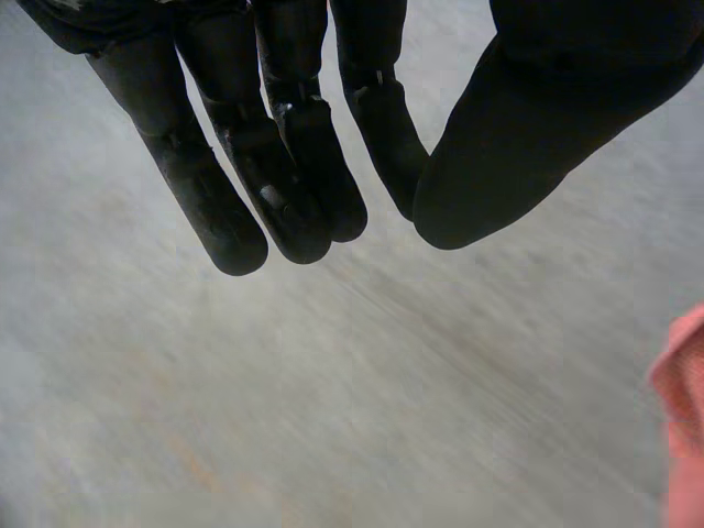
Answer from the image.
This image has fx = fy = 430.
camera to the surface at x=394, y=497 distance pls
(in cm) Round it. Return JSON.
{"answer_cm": 56}
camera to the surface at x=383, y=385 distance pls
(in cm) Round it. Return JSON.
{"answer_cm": 62}
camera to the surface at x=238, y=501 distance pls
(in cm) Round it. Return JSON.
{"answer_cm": 57}
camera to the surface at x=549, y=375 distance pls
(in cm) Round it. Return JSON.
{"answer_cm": 60}
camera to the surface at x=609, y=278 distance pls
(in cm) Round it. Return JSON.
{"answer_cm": 65}
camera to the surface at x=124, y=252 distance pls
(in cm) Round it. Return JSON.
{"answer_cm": 73}
